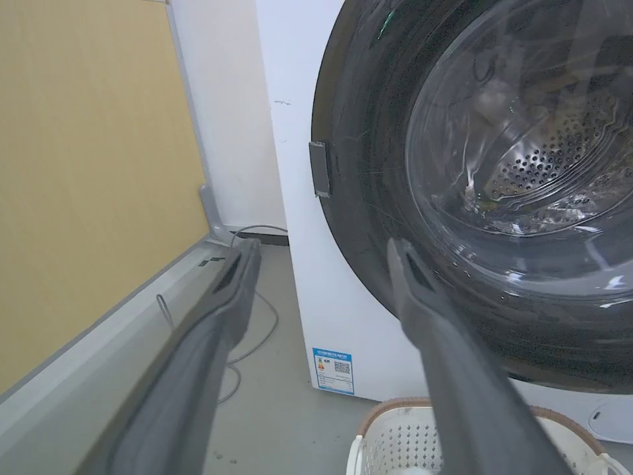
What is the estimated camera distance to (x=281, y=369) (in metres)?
0.699

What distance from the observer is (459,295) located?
379 mm

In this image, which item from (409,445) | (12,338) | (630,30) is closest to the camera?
(630,30)

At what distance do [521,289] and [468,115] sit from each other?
213 millimetres

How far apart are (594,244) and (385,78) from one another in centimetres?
30.6

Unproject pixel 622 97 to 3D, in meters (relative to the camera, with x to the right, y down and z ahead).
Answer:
(0.300, -0.138, 0.285)

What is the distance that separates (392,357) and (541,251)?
264 millimetres

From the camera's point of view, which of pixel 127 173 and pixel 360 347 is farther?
pixel 127 173

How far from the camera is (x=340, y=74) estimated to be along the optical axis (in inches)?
11.64

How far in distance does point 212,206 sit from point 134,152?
331 millimetres

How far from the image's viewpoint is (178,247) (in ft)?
3.271

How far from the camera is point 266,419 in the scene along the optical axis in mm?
605

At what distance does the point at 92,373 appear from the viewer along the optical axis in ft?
2.459

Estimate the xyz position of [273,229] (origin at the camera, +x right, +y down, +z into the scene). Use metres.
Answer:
(-0.148, -0.026, 1.119)

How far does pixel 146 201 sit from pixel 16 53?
0.398 m

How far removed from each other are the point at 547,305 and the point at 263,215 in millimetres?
891

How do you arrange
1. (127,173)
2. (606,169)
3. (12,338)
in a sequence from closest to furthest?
(606,169) → (12,338) → (127,173)

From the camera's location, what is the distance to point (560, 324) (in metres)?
0.350

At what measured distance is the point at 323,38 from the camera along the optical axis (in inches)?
12.23

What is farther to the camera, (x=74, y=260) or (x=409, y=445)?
(x=74, y=260)

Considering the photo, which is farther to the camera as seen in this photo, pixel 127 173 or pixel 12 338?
pixel 127 173

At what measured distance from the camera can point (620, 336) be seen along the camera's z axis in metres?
0.328

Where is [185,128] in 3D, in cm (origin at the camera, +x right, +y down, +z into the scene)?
(-38.8, -32.1, 95.4)
